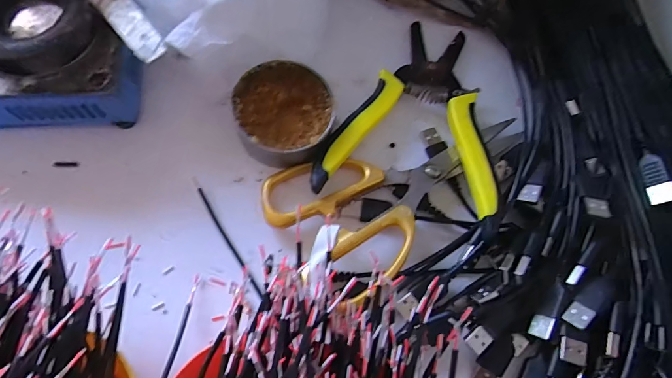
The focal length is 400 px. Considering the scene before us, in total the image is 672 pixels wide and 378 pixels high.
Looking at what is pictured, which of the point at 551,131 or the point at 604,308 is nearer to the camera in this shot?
the point at 604,308

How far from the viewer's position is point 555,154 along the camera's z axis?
25.7cm

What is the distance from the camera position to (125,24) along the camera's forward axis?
0.744 feet

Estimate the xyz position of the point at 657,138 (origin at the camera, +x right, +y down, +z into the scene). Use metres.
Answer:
(0.206, -0.032, 0.253)

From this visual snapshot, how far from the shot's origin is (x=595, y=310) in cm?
21.5

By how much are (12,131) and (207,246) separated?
14.1 centimetres

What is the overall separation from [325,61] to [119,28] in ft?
0.422

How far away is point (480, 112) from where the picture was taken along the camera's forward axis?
0.285 meters

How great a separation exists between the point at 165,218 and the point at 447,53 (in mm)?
228

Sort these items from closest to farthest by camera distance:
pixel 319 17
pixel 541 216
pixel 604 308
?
pixel 604 308 < pixel 541 216 < pixel 319 17

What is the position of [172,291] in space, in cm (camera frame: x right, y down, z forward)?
(-9.6, 6.0, 23.2)

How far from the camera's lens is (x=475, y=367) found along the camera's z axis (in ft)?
0.761

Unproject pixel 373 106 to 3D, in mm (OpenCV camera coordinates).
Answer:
(25, -55, 264)

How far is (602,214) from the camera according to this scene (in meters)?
0.224

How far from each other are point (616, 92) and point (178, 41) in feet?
0.942

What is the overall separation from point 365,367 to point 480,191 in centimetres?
12.7

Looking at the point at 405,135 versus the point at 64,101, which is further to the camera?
the point at 405,135

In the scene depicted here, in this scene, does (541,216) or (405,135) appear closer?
(541,216)

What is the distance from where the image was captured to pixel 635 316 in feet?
0.709

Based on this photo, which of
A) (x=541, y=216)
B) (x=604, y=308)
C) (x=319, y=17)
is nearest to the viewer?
(x=604, y=308)

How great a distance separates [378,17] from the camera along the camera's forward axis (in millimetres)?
302

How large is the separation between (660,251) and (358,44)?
0.232 meters

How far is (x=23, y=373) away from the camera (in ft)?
0.541
